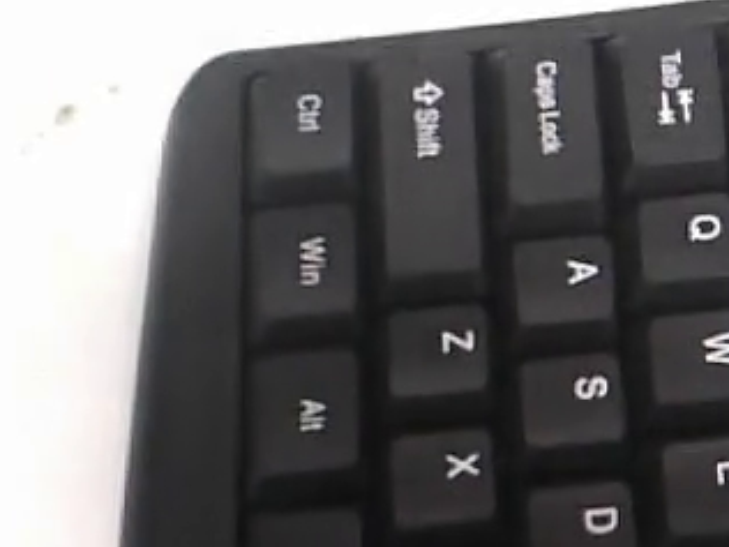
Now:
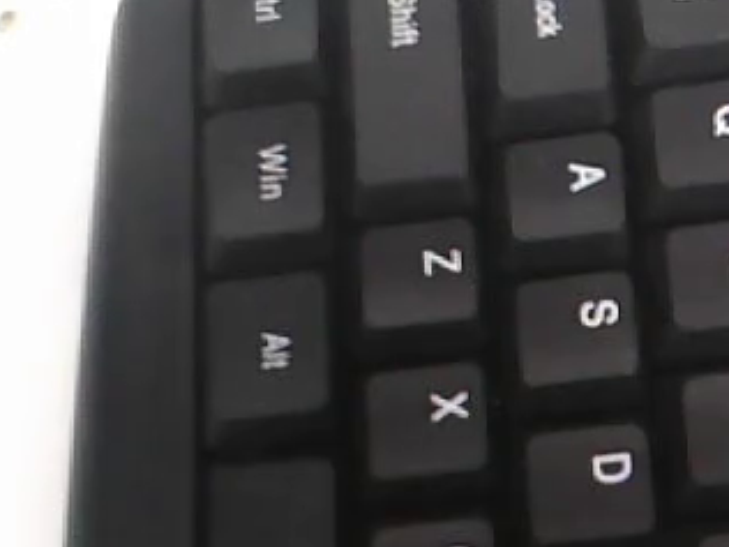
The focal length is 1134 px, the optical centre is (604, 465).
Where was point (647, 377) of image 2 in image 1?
[631, 443]
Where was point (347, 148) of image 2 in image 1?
[374, 242]
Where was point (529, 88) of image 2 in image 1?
[534, 196]
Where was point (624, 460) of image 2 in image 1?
[611, 513]
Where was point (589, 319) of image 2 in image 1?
[583, 392]
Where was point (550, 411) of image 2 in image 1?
[548, 471]
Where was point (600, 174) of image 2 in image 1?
[594, 270]
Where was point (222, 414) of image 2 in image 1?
[264, 470]
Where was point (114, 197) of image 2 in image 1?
[167, 278]
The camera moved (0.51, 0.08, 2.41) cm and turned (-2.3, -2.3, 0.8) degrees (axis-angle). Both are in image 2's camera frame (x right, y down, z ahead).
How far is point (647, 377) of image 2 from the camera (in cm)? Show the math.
In image 1: (631, 443)
Lens distortion: small
With the camera's turn undone = (631, 443) rotated by (2.3, 2.3, -0.8) degrees = (676, 397)
Shift in x = 676 - 647 = 29 px
Pixels from centre = 676 - 604 = 72 px
Depth = (focal length * move right - pixels from centre * move ahead) / shift = (1134 * 0.51 - 72 * 2.41) / 29 = (578.34 - 173.52) / 29 = 404.82 / 29 = 14.0 cm
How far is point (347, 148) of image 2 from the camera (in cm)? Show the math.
In image 1: (374, 242)
Lens distortion: small
With the camera's turn undone = (374, 242) rotated by (2.3, 2.3, -0.8) degrees = (416, 199)
Shift in x = 416 - 347 = 69 px
Pixels from centre = 416 - 604 = -188 px
Depth = (focal length * move right - pixels from centre * move ahead) / shift = (1134 * 0.51 - (-188) * 2.41) / 69 = (578.34 - (-453.08)) / 69 = 1031.42 / 69 = 14.9 cm
